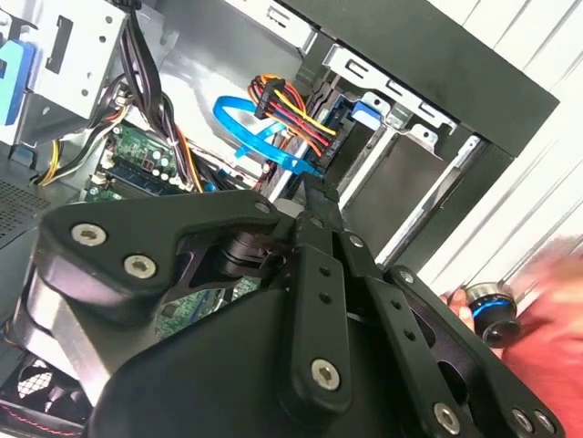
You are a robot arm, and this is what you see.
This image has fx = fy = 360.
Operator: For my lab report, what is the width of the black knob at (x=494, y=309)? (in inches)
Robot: 2.0
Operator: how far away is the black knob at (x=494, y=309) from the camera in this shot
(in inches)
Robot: 16.6
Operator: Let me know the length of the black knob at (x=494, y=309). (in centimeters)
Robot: 7.8
